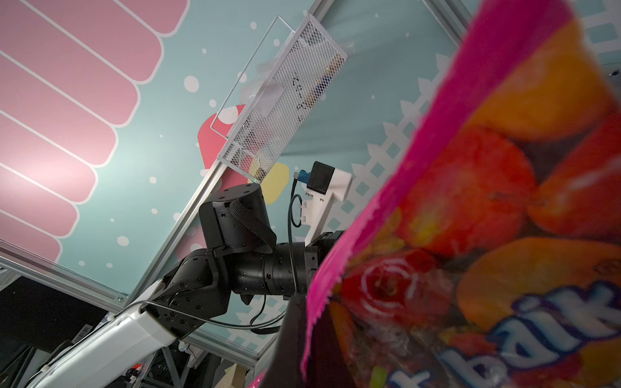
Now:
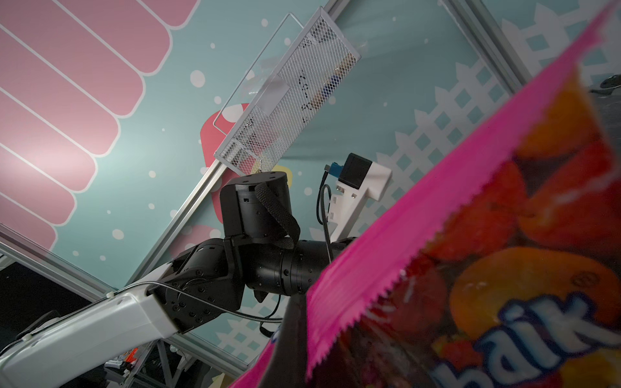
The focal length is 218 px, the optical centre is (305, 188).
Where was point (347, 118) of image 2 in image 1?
[337, 113]
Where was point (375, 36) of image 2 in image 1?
[360, 32]
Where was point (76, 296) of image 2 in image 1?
[86, 304]
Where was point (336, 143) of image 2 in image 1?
[329, 137]
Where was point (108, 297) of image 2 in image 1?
moved
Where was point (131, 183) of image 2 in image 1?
[132, 190]
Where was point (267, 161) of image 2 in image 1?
[265, 159]
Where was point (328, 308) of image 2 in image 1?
moved
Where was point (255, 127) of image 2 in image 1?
[252, 128]
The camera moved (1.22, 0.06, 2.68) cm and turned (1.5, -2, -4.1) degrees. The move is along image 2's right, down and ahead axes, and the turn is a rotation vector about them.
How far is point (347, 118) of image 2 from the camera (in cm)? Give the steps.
In image 1: (337, 113)
Lens distortion: small
Corrected for the turn = (337, 113) rotated by (-1.5, 2, 4.1) degrees = (350, 122)
Parallax in y = 122 − 118 = 4 px, too small to triangulate
Depth by eye ≈ 48.8 cm
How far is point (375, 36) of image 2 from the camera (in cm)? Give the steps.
In image 1: (360, 32)
Lens distortion: small, but non-square pixels can throw off triangulation
Depth by eye ≈ 44.6 cm
